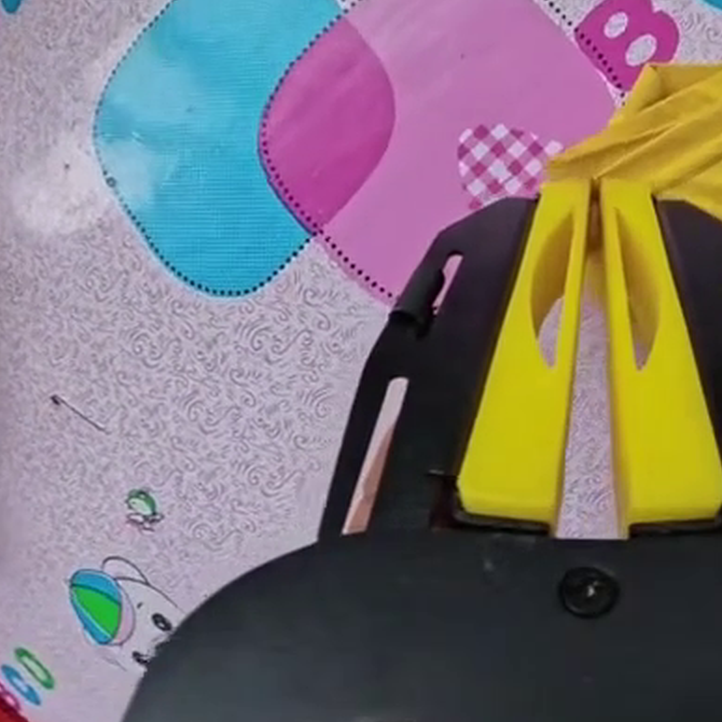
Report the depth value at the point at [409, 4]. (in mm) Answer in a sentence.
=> The distance between the lens and the point at [409, 4] is 221 mm.
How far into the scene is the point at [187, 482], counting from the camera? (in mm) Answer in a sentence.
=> The camera is separated from the point at [187, 482] by 322 mm.
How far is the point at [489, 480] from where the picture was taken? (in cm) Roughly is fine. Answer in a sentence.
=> The point at [489, 480] appears at a camera distance of 7 cm.
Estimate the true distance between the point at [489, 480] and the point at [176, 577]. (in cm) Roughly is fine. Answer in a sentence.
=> A straight line from the point at [489, 480] to the point at [176, 577] would be 34 cm long.
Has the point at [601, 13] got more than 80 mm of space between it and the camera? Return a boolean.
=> true
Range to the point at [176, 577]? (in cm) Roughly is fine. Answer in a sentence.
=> The z-distance from the camera to the point at [176, 577] is 35 cm.
